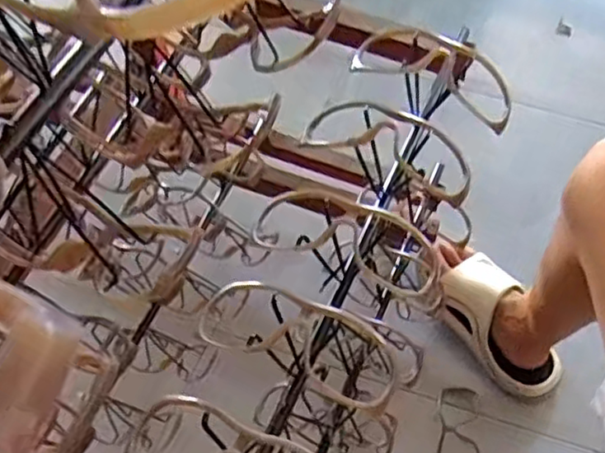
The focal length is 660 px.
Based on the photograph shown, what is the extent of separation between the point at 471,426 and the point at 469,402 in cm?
4.3

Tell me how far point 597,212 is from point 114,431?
631 mm

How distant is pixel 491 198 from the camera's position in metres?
1.151

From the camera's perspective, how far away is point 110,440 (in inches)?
32.94

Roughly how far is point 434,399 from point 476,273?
195 millimetres

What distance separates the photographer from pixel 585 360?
2.974 feet

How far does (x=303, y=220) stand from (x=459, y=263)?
260 mm

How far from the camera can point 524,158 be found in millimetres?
1209

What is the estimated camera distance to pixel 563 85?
5.544 feet

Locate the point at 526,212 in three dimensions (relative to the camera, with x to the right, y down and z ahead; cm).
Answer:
(39.9, -2.6, 114.6)

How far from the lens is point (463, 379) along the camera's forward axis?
0.929 meters

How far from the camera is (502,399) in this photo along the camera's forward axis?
3.006ft

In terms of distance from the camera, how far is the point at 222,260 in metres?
0.990

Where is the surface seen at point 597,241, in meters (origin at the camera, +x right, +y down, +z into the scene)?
(0.235, 0.011, 0.505)

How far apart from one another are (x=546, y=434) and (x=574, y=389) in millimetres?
86

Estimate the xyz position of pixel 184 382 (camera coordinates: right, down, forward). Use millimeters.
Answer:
(-158, 212, 887)

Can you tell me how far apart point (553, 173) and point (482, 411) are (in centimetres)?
50.4

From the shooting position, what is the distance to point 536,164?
3.947 feet
